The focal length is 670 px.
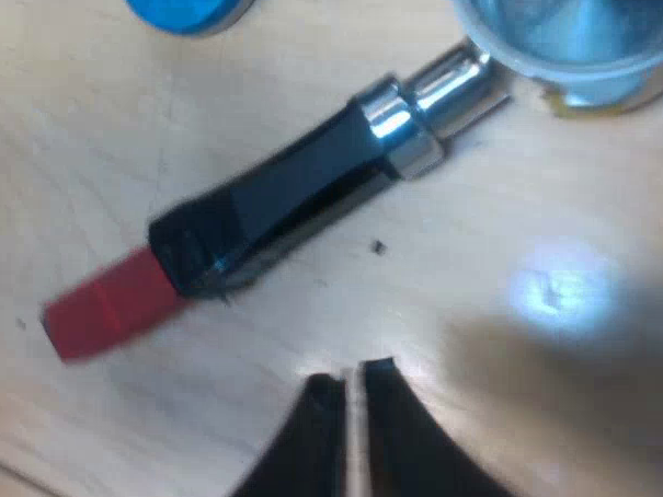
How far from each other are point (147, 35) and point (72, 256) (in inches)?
3.18

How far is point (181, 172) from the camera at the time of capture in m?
0.221

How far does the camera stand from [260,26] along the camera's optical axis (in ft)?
0.685

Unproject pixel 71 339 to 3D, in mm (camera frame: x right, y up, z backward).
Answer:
(-79, -28, -205)

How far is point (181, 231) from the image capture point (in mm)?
188

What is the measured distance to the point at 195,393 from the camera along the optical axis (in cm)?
21.8

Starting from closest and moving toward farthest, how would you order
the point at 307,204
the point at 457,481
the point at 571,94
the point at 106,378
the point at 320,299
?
the point at 457,481 < the point at 571,94 < the point at 307,204 < the point at 320,299 < the point at 106,378

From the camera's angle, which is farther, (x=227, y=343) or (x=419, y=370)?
(x=227, y=343)

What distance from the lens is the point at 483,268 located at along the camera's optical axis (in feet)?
0.589

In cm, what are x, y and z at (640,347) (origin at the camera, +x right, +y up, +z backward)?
(7.6, -2.4, -16.4)

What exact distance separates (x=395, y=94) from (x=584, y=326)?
7.6cm

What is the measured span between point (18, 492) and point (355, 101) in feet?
0.628

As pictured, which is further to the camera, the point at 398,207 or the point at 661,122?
the point at 398,207

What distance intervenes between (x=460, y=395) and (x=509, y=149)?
6.8cm

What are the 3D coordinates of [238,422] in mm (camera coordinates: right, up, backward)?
(-29, -55, -211)

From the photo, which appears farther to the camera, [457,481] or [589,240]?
[589,240]

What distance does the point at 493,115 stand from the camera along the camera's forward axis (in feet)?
0.586

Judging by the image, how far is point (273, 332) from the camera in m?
0.206

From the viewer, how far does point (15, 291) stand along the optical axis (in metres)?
0.250

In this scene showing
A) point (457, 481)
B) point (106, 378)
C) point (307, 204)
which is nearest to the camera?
point (457, 481)

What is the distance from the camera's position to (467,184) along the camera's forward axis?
0.595ft

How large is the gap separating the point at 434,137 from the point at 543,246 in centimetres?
4.0

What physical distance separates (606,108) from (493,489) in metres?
0.116
